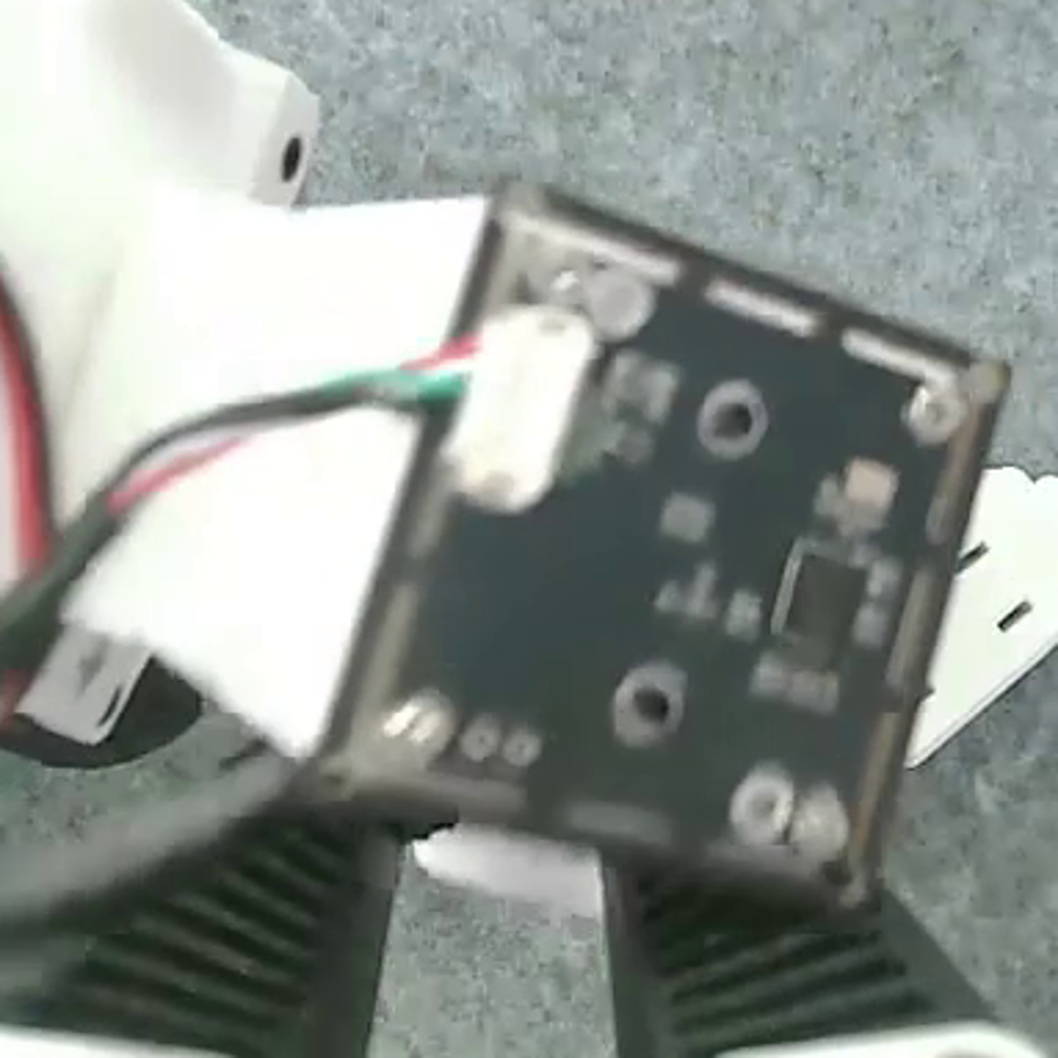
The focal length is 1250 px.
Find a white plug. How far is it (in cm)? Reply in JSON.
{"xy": [1028, 584], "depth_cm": 20.9}
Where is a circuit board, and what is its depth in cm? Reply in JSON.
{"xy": [656, 611], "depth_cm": 9.0}
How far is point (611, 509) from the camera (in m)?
0.09
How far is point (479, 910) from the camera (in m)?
0.21
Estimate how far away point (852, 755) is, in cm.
9.2
